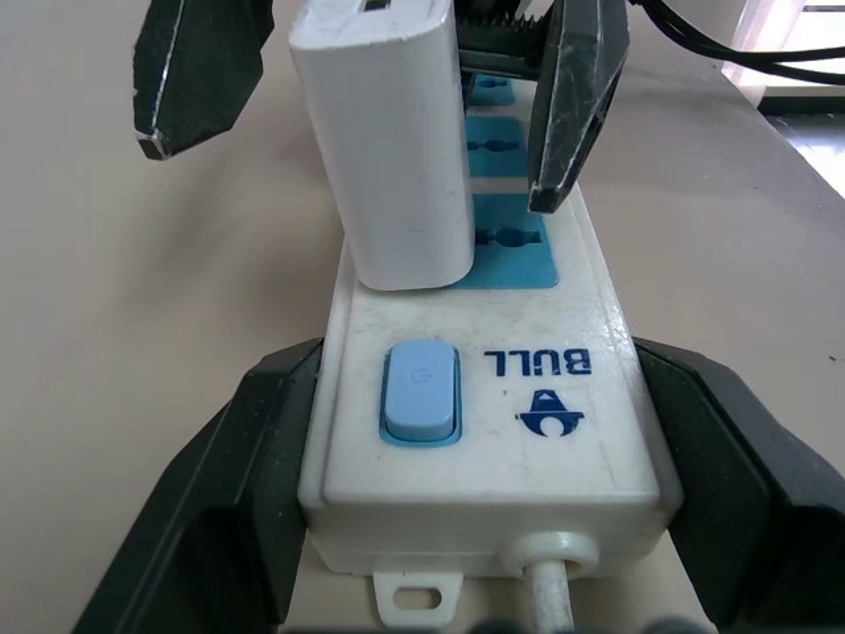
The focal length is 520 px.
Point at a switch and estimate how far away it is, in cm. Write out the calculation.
Location: (419, 391)
Opposite edges: (382, 391), (458, 391)
Apparent size = 458 - 382 = 76 px
Actual size ≈ 1.3 cm
Distance = focal length × actual size / apparent size = 520 × 1.3 / 76 = 8.9 cm
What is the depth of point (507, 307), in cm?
10.3
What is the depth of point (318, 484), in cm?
7.9
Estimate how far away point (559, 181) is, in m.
0.07
